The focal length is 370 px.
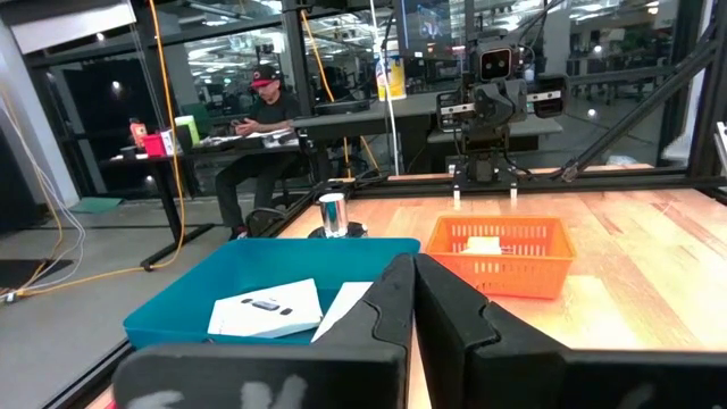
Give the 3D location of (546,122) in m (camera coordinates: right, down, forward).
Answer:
(0.499, -0.240, 1.015)

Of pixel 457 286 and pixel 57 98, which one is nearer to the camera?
pixel 457 286

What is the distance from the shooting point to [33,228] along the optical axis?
371.2 centimetres

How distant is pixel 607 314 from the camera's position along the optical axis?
14.25 inches

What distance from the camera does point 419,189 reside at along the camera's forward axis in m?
0.774

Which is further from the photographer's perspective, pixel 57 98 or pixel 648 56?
pixel 57 98

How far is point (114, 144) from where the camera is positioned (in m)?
3.797

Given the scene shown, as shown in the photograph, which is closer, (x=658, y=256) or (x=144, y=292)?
(x=658, y=256)

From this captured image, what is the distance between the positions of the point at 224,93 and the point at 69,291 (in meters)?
1.993

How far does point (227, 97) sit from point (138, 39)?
89.8 cm

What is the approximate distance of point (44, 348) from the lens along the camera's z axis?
1811 millimetres

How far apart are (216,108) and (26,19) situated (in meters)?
2.107

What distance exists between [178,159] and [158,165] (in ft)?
1.325

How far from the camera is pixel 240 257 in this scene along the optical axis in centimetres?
47.9

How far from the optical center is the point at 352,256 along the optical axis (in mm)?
444

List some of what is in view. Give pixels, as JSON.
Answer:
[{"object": "person", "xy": [264, 114]}]

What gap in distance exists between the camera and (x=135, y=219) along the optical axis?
362.3 centimetres

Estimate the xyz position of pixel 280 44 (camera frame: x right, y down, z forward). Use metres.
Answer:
(-0.749, -1.408, 3.150)
